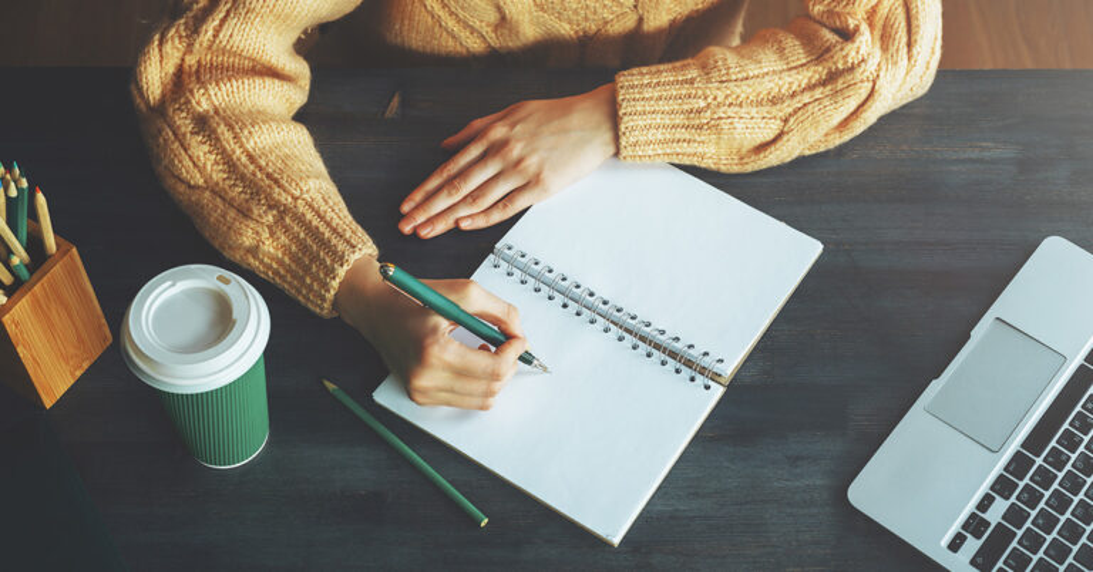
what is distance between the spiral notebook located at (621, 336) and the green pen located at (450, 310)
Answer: 14.9 centimetres
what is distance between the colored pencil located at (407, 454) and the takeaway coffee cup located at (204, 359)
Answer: 18.8 centimetres
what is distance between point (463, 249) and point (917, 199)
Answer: 38.2 centimetres
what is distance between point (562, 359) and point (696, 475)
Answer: 13.6 centimetres
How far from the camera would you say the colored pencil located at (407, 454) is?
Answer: 106.7 centimetres
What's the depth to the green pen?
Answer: 104.7 centimetres
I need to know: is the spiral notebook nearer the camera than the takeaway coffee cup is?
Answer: No
